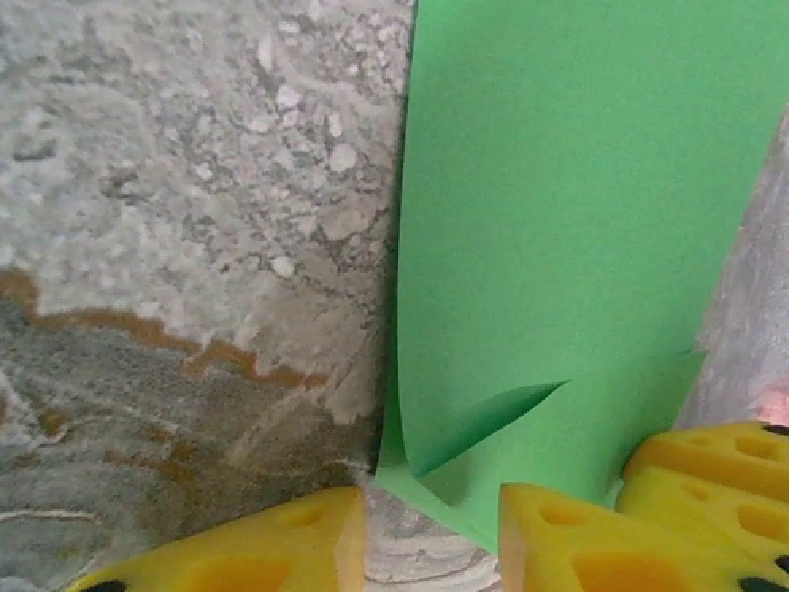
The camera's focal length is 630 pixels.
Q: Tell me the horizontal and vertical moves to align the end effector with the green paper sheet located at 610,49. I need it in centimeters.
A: 2.6 cm right, then 6.4 cm up
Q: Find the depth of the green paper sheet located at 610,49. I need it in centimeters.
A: about 9.1 cm
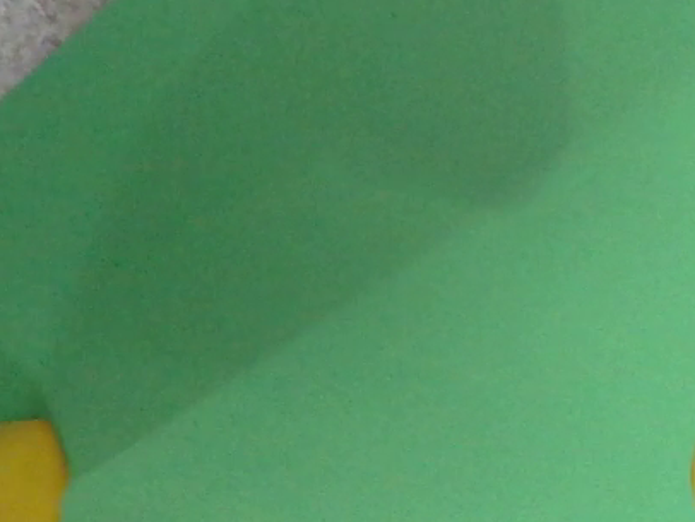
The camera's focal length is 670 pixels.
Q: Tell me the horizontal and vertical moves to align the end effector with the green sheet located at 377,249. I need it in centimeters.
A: 0.1 cm right, then 2.0 cm up
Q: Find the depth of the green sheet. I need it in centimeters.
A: about 10.6 cm
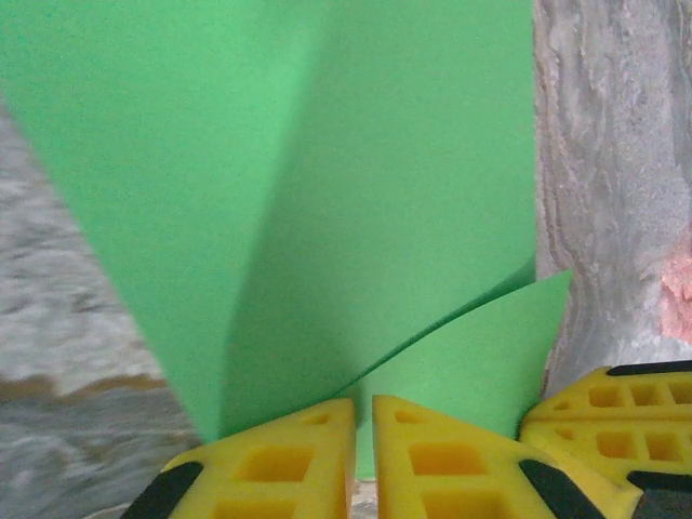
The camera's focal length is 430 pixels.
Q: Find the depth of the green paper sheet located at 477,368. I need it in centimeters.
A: about 11.9 cm
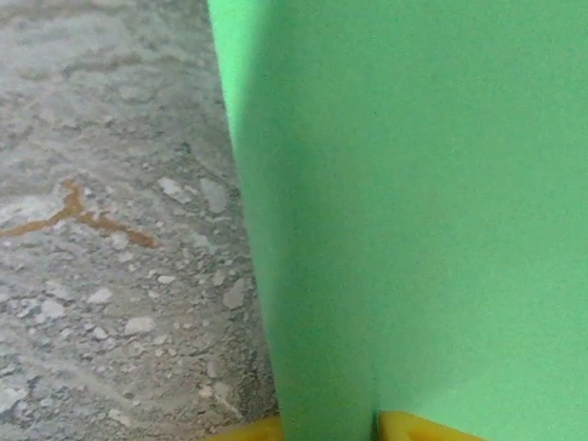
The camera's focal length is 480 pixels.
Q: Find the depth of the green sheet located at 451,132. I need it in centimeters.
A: about 8.2 cm
